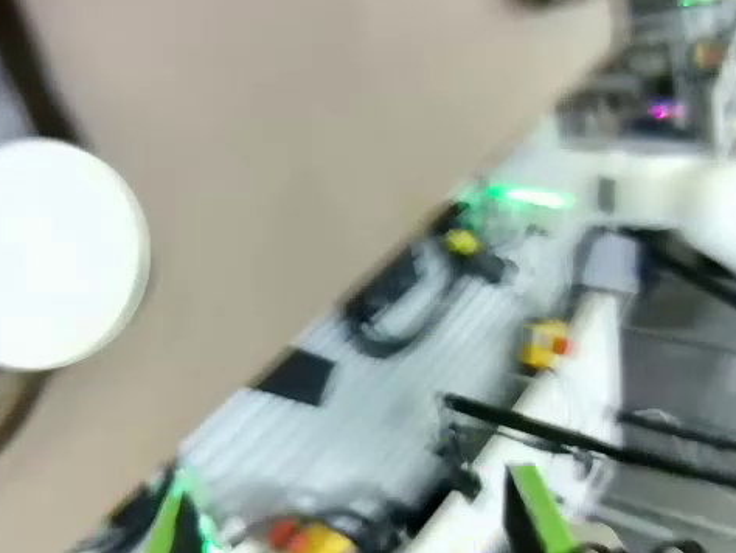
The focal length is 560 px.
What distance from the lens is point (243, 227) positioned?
43.6 centimetres

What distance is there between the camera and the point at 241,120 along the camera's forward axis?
1.351ft

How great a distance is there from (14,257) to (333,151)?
1.039ft

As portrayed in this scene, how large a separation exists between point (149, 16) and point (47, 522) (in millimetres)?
362

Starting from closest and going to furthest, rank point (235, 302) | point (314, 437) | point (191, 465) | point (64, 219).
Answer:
point (64, 219) < point (235, 302) < point (191, 465) < point (314, 437)

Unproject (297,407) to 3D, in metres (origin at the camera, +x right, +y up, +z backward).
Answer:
(-0.095, -0.181, -0.757)

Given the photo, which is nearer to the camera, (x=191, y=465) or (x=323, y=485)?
(x=191, y=465)

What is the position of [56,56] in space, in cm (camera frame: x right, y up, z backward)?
(-18.2, 13.2, -28.1)

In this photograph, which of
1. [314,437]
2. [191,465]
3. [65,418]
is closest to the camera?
[65,418]

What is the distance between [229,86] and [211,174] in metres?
0.07

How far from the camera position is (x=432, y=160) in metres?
0.63

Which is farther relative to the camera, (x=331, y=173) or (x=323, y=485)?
(x=323, y=485)

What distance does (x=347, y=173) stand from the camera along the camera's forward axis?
0.53 m

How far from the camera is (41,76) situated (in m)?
0.28

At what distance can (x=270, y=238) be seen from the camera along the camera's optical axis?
0.46 metres

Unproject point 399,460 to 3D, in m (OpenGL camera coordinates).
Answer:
(0.063, -0.338, -1.000)

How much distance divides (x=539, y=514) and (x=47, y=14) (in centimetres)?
34.3

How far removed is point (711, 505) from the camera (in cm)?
222.2

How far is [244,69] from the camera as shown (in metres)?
0.40

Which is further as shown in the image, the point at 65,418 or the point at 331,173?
the point at 331,173

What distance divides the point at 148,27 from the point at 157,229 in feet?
0.46

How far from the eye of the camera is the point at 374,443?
935 millimetres

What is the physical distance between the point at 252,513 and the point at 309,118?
525mm
